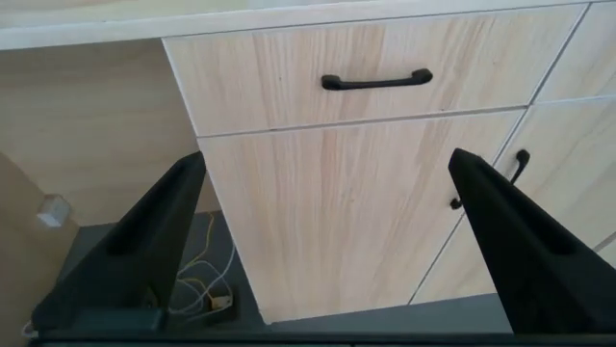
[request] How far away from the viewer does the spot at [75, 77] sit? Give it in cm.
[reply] Looks like 84.1 cm.
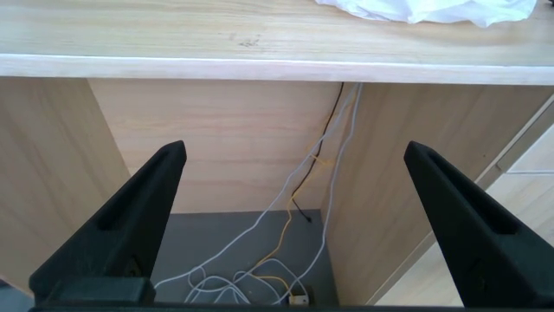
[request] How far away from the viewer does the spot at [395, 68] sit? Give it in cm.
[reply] Looks like 23.3 cm.
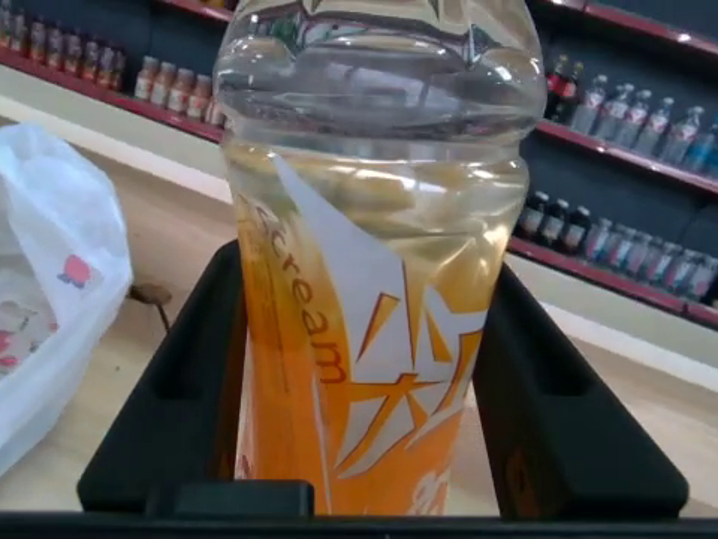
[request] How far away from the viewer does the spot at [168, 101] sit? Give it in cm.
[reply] Looks like 181.8 cm.
